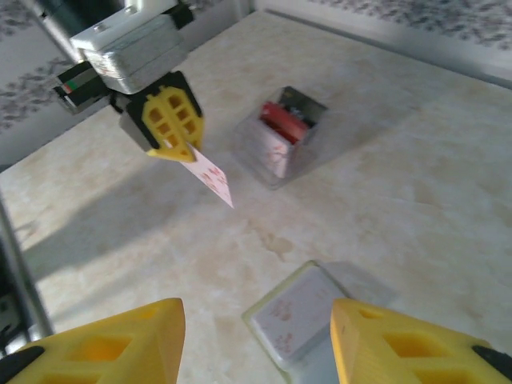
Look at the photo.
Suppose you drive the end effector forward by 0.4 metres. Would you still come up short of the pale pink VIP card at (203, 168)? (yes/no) No
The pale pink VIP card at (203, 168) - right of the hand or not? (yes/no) No
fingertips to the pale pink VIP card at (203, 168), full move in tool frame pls 0.044 metres left; 0.023 metres down; 0.180 metres forward
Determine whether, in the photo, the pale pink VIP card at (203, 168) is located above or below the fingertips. Above
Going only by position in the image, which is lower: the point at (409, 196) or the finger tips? The finger tips
